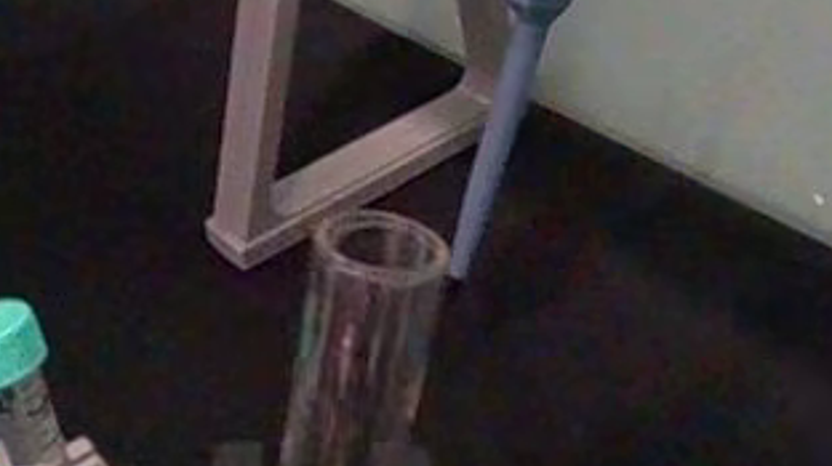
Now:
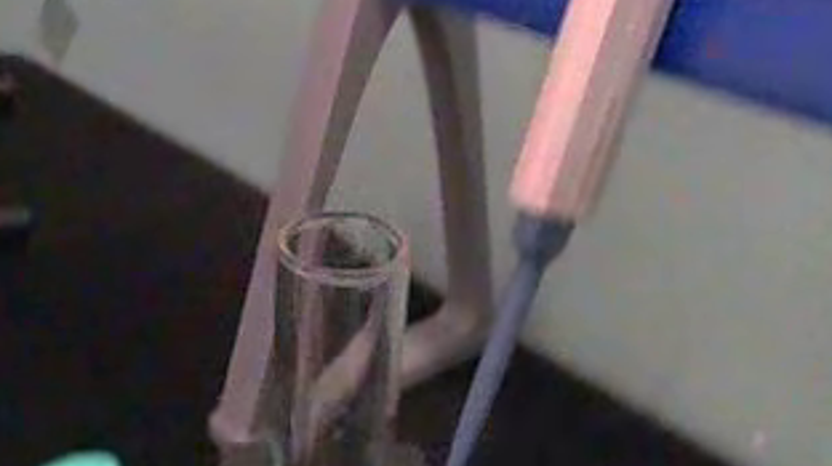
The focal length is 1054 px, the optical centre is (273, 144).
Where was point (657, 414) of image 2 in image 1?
[701, 177]
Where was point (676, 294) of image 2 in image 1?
[719, 43]
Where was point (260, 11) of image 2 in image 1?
out of view
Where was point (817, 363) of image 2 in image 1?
out of view
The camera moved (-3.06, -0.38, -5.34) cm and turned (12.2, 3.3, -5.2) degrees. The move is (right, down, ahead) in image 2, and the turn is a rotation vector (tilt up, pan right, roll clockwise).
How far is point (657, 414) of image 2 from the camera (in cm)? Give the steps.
In image 1: (701, 177)
Lens distortion: small
With the camera's turn undone = (701, 177) rotated by (-12.2, -3.3, 5.2) degrees = (630, 440)
Parallax in x = 630 - 657 = -27 px
Pixels from centre = 630 - 273 = 357 px
Depth = (focal length * move right - pixels from centre * move ahead) / parallax = (1054 * (-3.06) - 357 * (-5.34)) / (-27) = (-3225.24 - (-1906.38)) / (-27) = -1318.86 / (-27) = 48.8 cm
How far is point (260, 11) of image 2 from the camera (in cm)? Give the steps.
In image 1: out of view, so can't triangulate
Depth by eye: about 67.0 cm
